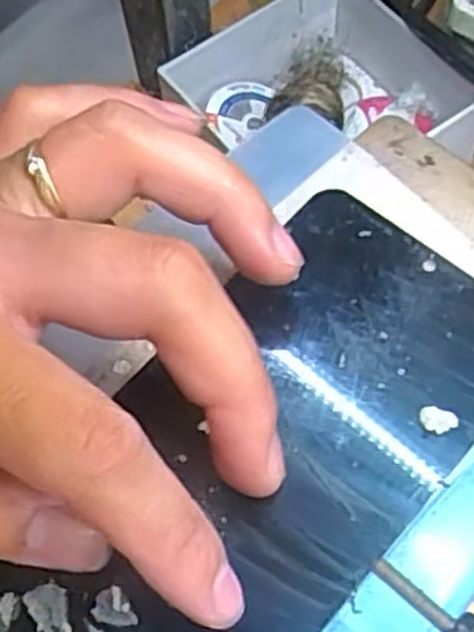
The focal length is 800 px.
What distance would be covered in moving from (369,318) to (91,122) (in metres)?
0.078

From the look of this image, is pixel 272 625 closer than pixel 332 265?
Yes

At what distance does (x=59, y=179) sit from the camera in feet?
0.585

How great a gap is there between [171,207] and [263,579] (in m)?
0.084

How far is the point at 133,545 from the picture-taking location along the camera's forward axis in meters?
0.148

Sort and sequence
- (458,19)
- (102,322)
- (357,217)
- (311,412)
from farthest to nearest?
(458,19), (357,217), (311,412), (102,322)

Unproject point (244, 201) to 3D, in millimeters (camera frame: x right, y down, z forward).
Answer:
(2, -24, 178)

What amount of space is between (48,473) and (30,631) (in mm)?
46

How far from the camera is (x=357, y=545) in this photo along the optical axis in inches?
6.73

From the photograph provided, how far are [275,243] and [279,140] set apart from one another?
0.052 m

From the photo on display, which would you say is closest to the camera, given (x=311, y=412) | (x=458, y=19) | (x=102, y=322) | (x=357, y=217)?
(x=102, y=322)

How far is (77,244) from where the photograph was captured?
15.9 cm

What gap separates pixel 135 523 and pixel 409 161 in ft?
0.410

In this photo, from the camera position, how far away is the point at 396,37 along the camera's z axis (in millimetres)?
370

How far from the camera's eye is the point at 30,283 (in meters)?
0.159

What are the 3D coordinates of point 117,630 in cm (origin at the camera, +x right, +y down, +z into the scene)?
(-2.6, 6.7, 16.5)

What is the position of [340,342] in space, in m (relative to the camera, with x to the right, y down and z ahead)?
(0.025, 0.007, 0.193)

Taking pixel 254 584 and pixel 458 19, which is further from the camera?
pixel 458 19

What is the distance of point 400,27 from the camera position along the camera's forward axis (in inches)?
14.28

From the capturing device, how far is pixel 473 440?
179 millimetres

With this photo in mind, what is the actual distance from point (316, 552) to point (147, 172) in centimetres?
9.0

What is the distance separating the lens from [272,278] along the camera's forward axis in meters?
0.186

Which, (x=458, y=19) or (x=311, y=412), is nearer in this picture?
(x=311, y=412)
